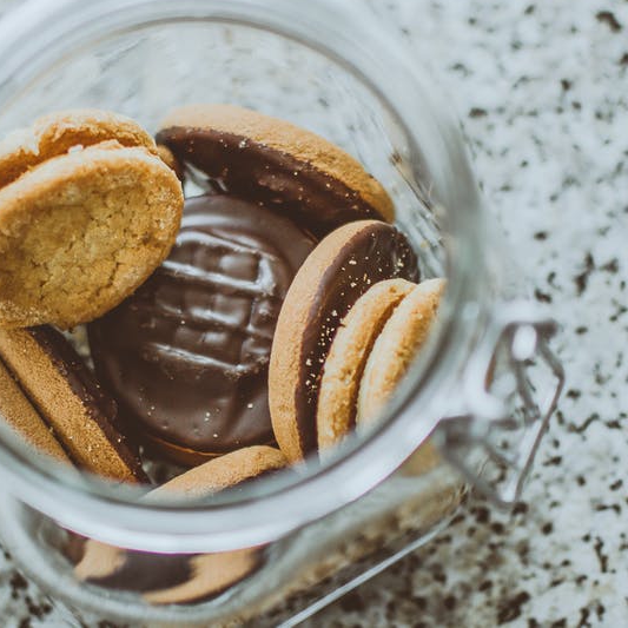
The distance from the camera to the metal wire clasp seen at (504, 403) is 35 cm.
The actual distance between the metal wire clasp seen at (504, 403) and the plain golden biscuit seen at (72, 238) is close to 9 cm.
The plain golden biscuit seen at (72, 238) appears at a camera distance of 33 cm.
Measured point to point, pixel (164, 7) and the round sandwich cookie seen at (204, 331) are 7 cm apart.
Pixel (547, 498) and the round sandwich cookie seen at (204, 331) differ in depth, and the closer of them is the round sandwich cookie seen at (204, 331).
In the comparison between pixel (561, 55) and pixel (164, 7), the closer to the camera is pixel (164, 7).
